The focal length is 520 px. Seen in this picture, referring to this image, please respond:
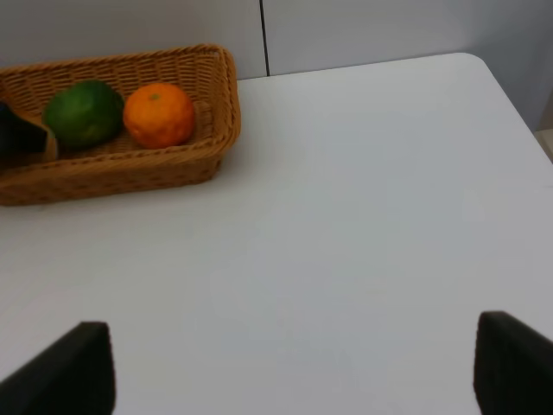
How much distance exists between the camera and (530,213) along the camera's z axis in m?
0.483

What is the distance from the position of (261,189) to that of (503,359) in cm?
44.3

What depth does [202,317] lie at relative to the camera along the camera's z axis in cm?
43.8

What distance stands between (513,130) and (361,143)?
0.163 m

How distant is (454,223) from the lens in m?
0.485

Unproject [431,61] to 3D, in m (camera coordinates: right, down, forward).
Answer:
(0.203, -0.193, 0.682)

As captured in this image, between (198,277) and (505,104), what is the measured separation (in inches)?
15.91

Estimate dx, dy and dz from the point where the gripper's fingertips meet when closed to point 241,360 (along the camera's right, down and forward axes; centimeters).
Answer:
(-3.1, 8.6, 28.7)

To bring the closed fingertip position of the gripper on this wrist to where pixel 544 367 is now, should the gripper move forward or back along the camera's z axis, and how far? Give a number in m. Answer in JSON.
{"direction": "back", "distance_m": 0.029}

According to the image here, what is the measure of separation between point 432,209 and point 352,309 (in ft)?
0.453

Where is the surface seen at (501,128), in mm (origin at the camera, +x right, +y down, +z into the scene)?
(248, -90, 574)

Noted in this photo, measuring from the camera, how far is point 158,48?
25.63 inches

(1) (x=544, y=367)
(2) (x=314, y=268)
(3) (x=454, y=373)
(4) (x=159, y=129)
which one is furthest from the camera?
(4) (x=159, y=129)

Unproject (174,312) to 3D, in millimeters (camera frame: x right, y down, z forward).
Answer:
(-86, 87, 444)

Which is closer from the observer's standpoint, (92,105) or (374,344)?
(374,344)

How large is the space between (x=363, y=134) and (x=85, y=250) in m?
0.321

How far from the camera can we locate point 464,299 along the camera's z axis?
16.81 inches

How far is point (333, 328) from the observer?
41.9 cm

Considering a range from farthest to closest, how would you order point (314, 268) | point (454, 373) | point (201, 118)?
point (201, 118)
point (314, 268)
point (454, 373)

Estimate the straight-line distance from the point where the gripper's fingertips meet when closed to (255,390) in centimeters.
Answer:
29.0

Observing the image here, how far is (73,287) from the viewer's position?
47.3 cm

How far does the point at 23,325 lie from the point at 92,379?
1.277 ft

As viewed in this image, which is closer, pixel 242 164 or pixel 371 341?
pixel 371 341

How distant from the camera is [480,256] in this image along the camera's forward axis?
45.5 cm

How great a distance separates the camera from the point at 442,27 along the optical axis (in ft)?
2.174

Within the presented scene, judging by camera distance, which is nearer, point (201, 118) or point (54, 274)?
point (54, 274)

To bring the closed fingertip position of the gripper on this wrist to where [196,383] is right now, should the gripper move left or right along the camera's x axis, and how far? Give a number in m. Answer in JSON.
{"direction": "left", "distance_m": 0.064}
